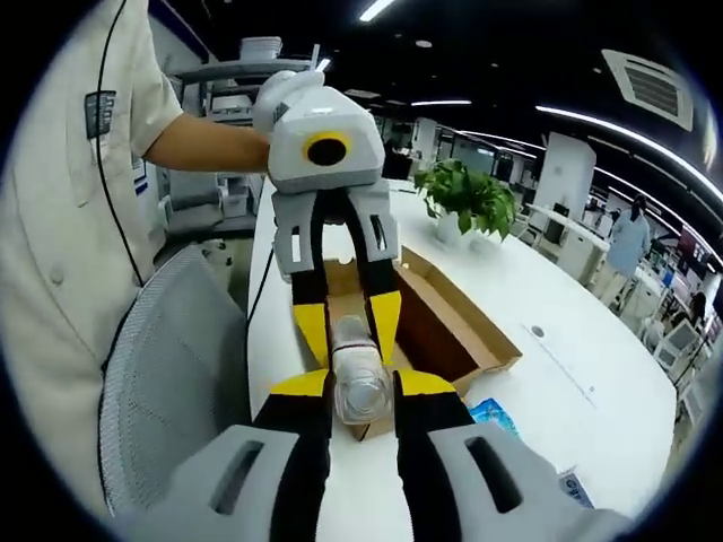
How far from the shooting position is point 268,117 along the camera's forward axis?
0.123m

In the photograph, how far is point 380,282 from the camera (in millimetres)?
154

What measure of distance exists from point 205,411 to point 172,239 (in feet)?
8.136

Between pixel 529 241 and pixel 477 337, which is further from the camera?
pixel 529 241

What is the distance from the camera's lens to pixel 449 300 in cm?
48.4

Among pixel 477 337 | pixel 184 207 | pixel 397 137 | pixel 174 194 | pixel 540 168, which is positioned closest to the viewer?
pixel 477 337

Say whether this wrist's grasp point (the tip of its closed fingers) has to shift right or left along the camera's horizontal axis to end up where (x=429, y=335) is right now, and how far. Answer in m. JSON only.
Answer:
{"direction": "right", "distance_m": 0.090}

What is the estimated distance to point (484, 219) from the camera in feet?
2.169

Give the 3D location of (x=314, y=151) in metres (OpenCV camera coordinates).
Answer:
(-0.028, -0.066, 0.124)

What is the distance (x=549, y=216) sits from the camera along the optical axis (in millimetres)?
2547

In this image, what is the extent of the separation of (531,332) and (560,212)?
5022 mm

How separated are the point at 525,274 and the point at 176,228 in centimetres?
215.5

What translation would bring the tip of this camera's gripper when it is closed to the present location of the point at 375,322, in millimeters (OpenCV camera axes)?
(-3, -21, 19)

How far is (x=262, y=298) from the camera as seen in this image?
0.441 metres

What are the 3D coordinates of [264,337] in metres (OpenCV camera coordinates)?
(-0.163, 0.116, 0.361)

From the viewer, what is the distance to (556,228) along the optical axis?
332.9 cm

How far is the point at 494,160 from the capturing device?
202.99 inches

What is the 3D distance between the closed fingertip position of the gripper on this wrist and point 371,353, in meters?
0.010

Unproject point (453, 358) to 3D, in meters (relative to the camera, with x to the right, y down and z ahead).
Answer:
(0.123, 0.124, 0.290)

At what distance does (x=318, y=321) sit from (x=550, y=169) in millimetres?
6041

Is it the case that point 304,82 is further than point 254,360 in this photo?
No

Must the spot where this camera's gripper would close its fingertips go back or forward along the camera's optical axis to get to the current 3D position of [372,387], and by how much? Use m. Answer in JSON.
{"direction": "back", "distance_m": 0.031}

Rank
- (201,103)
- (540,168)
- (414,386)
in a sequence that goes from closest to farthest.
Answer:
1. (414,386)
2. (201,103)
3. (540,168)

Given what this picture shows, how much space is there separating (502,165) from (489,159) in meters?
0.371

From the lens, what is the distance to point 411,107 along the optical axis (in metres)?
5.399

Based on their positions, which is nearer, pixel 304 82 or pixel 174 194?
pixel 304 82

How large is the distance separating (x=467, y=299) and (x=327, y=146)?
428mm
